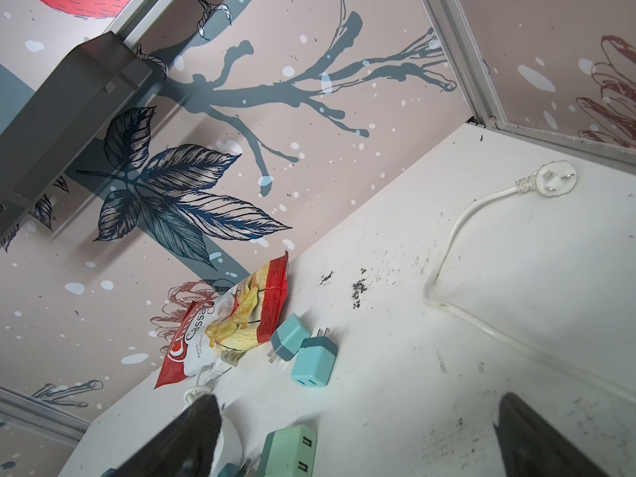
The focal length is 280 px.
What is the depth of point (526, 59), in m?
0.367
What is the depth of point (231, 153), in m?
0.526
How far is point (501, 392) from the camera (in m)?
0.198
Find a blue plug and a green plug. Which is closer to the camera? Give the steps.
Blue plug: pixel (316, 357), depth ≈ 30.4 cm
Green plug: pixel (288, 451), depth ≈ 24.7 cm
Compare the depths: 24.7 < 30.4
Closer: green plug
